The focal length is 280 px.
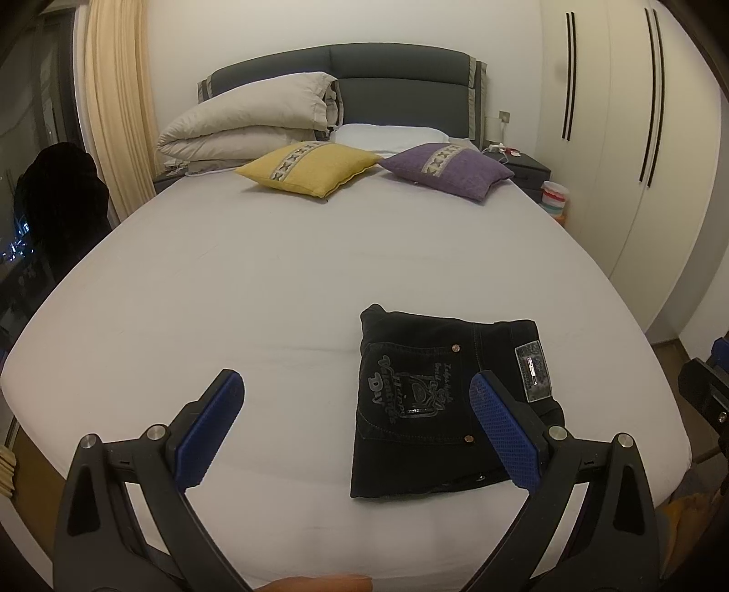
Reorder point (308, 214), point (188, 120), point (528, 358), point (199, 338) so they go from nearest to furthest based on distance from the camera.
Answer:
point (528, 358) → point (199, 338) → point (308, 214) → point (188, 120)

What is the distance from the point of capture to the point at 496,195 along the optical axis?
3.304 ft

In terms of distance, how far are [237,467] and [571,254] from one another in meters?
0.941

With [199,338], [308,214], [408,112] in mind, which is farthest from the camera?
[408,112]

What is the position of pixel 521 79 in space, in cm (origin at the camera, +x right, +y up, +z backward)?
(136.1, 180.4, -157.0)

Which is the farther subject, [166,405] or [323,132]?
[323,132]

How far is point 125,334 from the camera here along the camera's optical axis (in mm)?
478

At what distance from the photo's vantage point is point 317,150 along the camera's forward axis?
1059 millimetres

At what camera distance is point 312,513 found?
25.9cm

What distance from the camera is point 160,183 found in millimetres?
1995

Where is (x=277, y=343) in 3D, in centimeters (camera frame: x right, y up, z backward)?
(-13.6, -7.9, -46.8)

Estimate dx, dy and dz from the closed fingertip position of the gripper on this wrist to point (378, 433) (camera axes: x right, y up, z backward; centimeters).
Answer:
(2.2, -11.4, -15.4)

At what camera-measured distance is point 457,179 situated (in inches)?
37.55

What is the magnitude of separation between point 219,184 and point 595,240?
2217 millimetres

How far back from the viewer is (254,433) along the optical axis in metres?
0.340

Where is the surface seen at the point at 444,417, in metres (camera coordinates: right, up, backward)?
(0.102, -0.143, -0.306)

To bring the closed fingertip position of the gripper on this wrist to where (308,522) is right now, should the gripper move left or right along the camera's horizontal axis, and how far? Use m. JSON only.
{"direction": "left", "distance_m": 0.057}

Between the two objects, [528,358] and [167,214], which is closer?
[528,358]

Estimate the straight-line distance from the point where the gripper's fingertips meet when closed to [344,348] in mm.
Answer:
330

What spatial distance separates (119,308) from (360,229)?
2.274ft

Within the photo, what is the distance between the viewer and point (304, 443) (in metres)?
0.332

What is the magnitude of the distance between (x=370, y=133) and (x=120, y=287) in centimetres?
161.4

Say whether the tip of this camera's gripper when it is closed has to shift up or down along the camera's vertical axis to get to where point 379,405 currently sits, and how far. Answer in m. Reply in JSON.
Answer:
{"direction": "down", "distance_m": 0.090}

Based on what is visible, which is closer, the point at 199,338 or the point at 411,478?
the point at 411,478

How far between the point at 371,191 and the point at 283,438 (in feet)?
2.925

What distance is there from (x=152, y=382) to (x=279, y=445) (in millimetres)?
271

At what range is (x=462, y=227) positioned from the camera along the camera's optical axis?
2.527 ft
